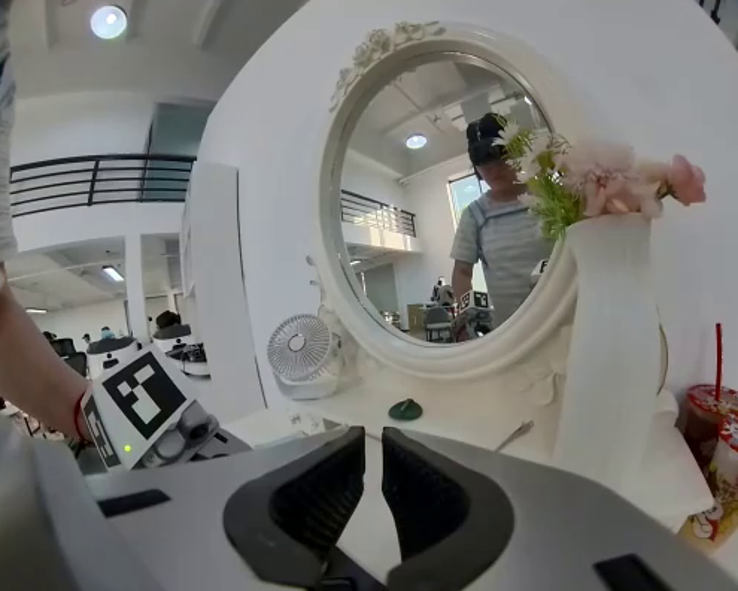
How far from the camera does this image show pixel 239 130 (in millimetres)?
1170

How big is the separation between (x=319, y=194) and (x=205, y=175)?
1.000 meters

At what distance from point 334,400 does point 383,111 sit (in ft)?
2.093

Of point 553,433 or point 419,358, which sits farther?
point 419,358

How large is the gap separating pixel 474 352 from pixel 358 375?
281mm

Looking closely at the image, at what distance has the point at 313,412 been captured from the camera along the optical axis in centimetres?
39.5

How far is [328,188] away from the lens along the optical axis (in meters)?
0.530

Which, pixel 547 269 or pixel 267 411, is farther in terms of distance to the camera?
pixel 267 411

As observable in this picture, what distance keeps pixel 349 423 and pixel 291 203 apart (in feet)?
2.266

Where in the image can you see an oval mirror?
(436, 188)

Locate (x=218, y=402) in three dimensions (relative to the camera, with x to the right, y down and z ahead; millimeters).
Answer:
(-785, 534, 959)

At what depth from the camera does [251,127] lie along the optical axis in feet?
3.331

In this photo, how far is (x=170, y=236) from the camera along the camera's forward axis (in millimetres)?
2710

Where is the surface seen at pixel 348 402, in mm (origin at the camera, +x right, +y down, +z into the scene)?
(-42, 211, 415)

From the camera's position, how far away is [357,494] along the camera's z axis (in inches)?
3.25

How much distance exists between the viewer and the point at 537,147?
0.146m

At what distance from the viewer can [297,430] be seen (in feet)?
1.526

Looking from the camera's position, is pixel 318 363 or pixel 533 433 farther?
pixel 318 363
